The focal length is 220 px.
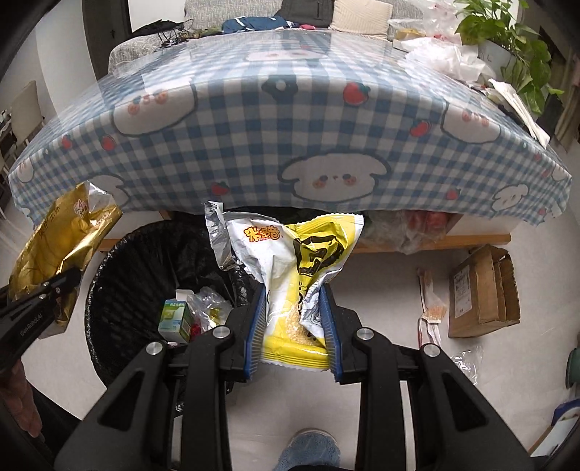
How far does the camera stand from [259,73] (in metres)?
0.15

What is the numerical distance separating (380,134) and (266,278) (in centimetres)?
17.9

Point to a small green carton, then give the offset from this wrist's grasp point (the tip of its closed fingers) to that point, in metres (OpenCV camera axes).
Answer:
[175, 320], offset (-0.224, 0.121, 0.222)

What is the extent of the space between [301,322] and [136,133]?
23.7 centimetres

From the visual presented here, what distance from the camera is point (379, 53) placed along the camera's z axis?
28.5 centimetres

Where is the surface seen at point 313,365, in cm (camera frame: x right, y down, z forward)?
(0.9, 6.5, 9.8)

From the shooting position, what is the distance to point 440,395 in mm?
40

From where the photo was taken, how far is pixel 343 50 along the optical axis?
25.1 centimetres

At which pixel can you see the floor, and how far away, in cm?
[381, 275], 55.6 cm

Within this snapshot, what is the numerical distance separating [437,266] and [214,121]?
66.6 cm

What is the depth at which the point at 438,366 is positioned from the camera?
5.1 centimetres

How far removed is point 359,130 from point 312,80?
6.9 cm

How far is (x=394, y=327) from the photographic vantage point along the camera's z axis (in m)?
0.48

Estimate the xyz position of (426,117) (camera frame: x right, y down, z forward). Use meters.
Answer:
(0.131, -0.118, 0.173)

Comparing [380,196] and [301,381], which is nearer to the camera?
[380,196]

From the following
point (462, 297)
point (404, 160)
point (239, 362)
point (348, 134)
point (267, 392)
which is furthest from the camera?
point (462, 297)

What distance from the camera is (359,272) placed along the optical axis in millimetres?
559

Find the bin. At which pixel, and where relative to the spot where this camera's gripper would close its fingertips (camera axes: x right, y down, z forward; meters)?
[120, 272], offset (-0.304, 0.027, 0.166)

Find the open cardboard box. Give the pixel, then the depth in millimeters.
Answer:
(484,290), 366 millimeters

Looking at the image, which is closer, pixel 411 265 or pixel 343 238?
pixel 343 238

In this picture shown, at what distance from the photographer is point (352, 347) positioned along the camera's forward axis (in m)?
0.07
